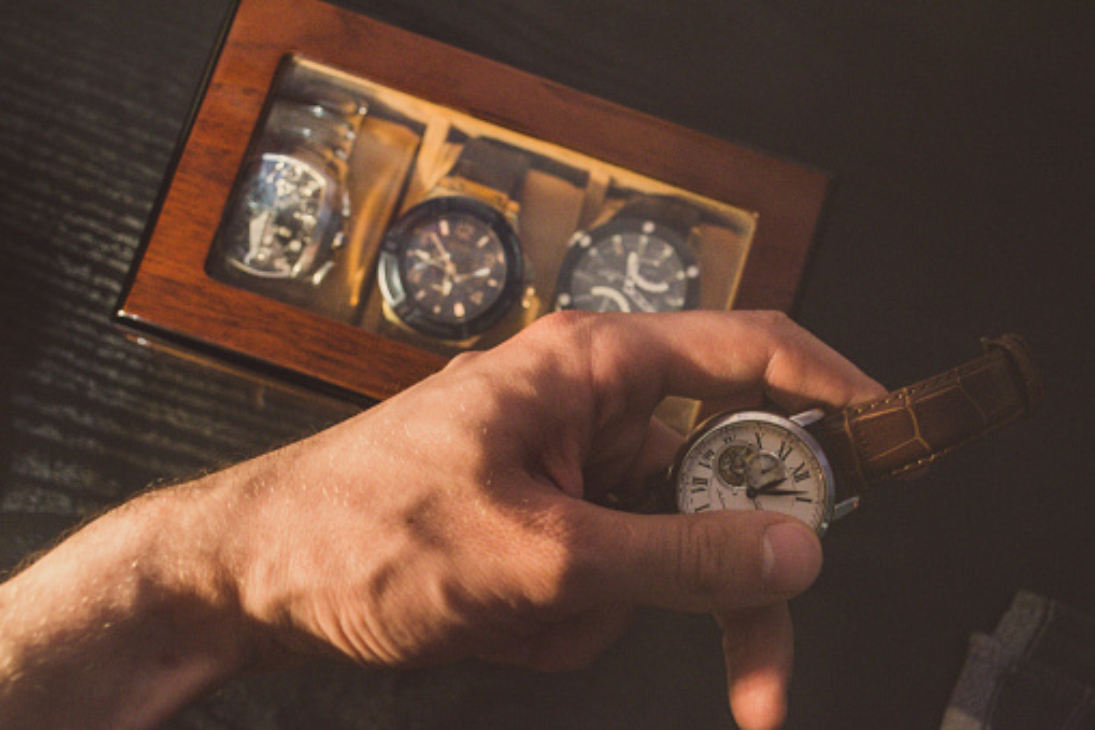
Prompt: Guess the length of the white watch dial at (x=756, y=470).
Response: around 40mm

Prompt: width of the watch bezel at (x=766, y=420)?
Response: around 39mm

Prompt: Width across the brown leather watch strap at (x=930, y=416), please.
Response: around 20mm

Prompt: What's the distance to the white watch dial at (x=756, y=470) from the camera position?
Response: around 313mm

